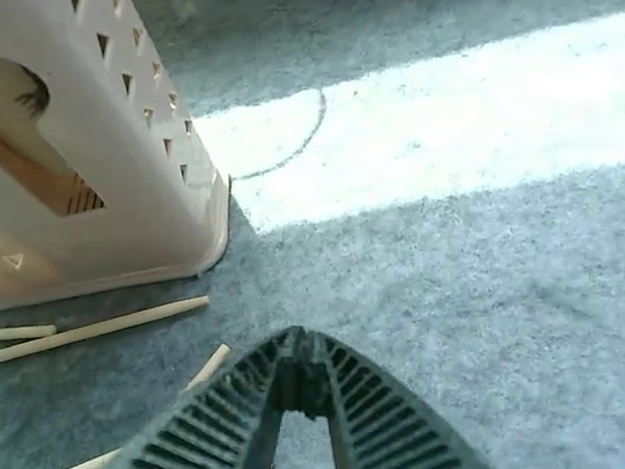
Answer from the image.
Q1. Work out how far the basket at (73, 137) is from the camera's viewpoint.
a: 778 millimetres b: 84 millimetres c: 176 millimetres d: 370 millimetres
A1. c

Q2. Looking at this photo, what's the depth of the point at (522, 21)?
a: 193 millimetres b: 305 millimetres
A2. b

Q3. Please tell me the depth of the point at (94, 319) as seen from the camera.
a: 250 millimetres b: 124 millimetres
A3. a

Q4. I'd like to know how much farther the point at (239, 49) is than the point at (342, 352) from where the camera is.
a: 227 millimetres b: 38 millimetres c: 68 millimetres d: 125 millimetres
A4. a

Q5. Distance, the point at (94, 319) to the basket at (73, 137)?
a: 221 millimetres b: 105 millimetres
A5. b

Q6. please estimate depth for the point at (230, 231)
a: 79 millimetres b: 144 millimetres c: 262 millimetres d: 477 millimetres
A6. c

